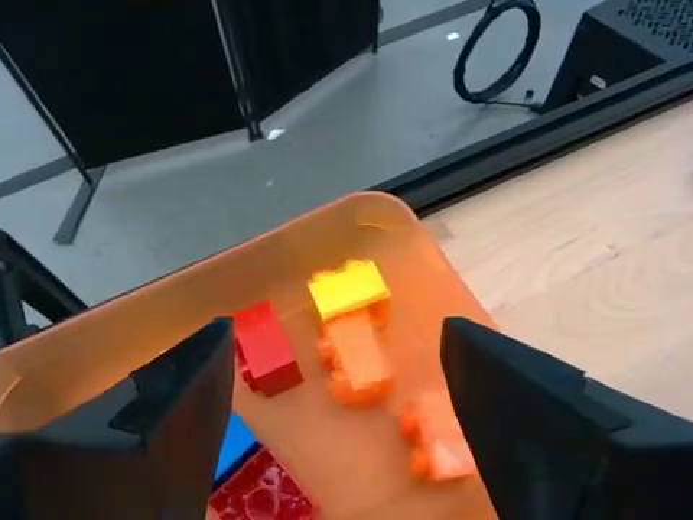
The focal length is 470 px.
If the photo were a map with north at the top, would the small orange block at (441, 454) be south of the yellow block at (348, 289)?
Yes
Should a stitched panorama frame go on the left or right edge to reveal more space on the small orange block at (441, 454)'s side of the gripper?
Right
